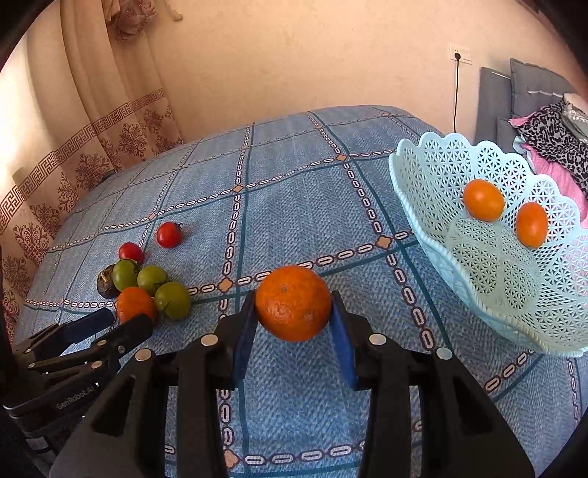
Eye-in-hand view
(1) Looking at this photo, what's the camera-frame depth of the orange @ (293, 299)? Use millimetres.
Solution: I'd say 100 millimetres.
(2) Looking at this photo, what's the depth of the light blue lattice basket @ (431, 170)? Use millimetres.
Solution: I'd say 163 millimetres.
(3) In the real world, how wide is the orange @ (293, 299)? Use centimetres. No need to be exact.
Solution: About 4 centimetres.
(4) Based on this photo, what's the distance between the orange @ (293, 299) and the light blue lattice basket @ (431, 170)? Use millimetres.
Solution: Estimated: 163 millimetres.
